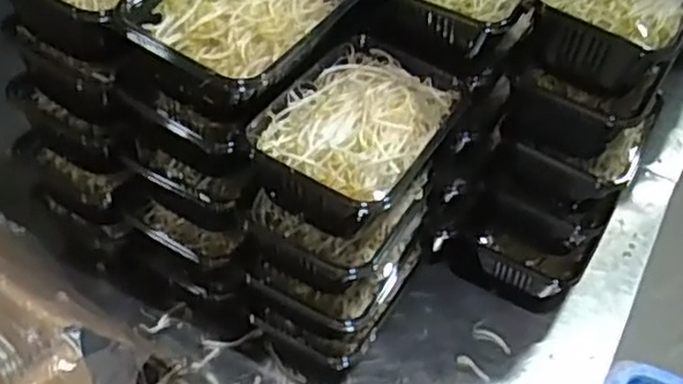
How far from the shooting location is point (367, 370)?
69.7 centimetres

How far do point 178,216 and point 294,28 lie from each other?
0.696 ft

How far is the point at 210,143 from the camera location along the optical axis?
1.857ft

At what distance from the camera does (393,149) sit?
0.542 meters

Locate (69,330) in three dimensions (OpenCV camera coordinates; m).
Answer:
(-0.174, 0.088, 0.483)

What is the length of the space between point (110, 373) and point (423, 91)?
0.322 meters

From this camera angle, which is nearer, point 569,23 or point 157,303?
point 569,23

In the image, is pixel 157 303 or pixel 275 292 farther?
pixel 157 303

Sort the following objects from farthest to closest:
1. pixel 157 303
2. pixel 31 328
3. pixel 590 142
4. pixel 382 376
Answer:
pixel 157 303
pixel 382 376
pixel 590 142
pixel 31 328

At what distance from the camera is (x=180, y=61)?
0.518 m

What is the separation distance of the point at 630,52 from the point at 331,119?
23.0 cm

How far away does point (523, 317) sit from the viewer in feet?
2.440

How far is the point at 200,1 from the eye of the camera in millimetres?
536

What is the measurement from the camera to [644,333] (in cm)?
175.5

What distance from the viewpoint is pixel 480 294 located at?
759 mm

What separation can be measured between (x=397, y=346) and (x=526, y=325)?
136mm

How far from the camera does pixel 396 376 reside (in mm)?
695

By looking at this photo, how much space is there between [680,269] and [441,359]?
122.5 cm

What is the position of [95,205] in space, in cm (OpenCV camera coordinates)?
(-22.9, 1.2, 69.7)

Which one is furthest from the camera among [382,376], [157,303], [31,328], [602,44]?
[157,303]

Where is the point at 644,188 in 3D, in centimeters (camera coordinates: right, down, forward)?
(39.9, -0.4, 94.1)

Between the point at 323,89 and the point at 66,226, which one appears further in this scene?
the point at 66,226

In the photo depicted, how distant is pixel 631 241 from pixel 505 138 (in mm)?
265
